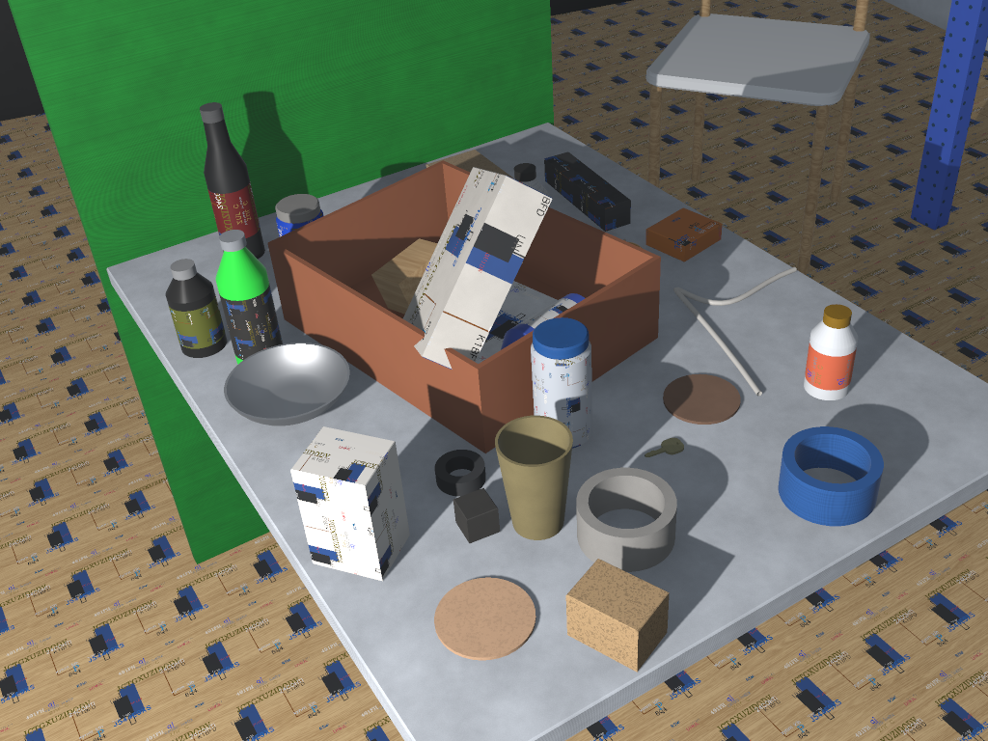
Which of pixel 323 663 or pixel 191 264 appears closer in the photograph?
pixel 191 264

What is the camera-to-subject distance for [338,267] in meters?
1.493

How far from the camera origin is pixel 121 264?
161.7 cm

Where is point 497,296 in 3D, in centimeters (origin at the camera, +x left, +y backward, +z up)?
(-0.4, -119.2, 8.1)

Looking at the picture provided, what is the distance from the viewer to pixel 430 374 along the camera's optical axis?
1.241m

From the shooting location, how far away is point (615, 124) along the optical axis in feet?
10.983

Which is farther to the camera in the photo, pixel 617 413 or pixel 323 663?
pixel 323 663

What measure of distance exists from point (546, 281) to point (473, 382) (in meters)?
0.357

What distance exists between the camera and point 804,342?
1360 millimetres

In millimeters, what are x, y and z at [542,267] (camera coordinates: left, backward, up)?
(-66, -1487, 140)

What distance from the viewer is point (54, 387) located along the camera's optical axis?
8.045 feet

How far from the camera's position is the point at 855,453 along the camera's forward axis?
1.146m

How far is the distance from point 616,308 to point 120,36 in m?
0.763

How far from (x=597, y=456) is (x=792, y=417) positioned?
232 mm

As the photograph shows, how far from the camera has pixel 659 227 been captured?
155.1cm

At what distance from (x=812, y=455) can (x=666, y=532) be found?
0.211 metres

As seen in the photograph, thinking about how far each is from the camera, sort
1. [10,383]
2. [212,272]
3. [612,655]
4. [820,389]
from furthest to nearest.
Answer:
[10,383] → [212,272] → [820,389] → [612,655]
